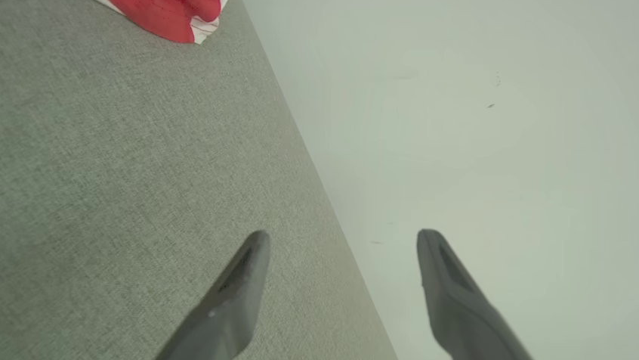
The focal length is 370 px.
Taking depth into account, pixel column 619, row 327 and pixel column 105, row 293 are 89.8 centimeters apart.
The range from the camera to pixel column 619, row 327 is 66.2 centimeters.
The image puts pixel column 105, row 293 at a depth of 15.8 centimeters.
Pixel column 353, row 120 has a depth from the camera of 61.8 centimeters.
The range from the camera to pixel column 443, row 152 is 61.4 centimeters.
